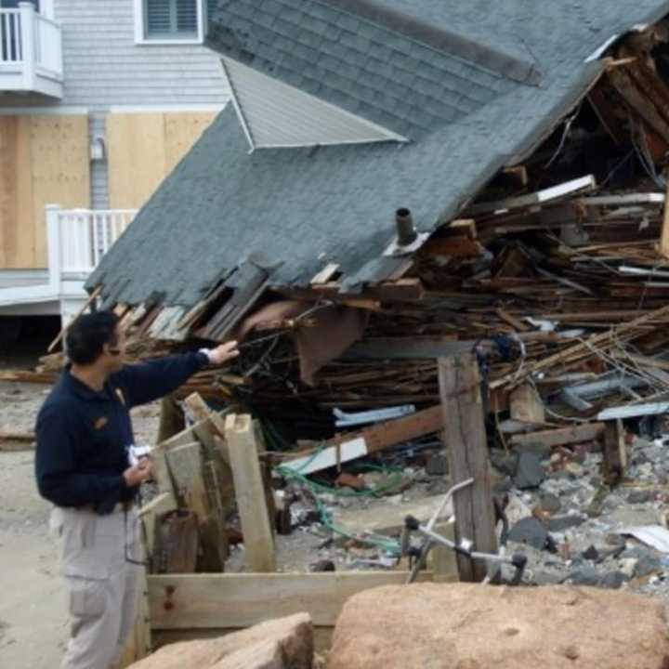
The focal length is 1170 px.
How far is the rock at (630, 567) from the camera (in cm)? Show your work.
Edge pixels: (635, 557), (628, 578)
Actual size: about 13.2 cm
Size in the image = sqrt((635 - 628)^2 + (578 - 557)^2) = 22 px
Depth = focal length * actual size / size in the image = 1170 * 13.2 / 22 = 702.0 cm
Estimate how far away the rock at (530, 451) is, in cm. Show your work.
Edge pixels: (513, 448), (550, 451)
Actual size: about 30.2 cm
Size in the image = sqrt((550 - 513)^2 + (451 - 448)^2) = 37 px
Depth = focal length * actual size / size in the image = 1170 * 30.2 / 37 = 955.0 cm
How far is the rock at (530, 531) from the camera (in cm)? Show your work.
Edge pixels: (511, 525), (548, 537)
Actual size: about 25.3 cm
Size in the image = sqrt((548 - 511)^2 + (537 - 525)^2) = 39 px
Depth = focal length * actual size / size in the image = 1170 * 25.3 / 39 = 759.0 cm
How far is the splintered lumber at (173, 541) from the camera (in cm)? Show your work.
Edge pixels: (176, 510), (176, 573)
Actual size: about 35.1 cm
Size in the image = 573 - 510 = 63 px
Depth = focal length * actual size / size in the image = 1170 * 35.1 / 63 = 651.9 cm
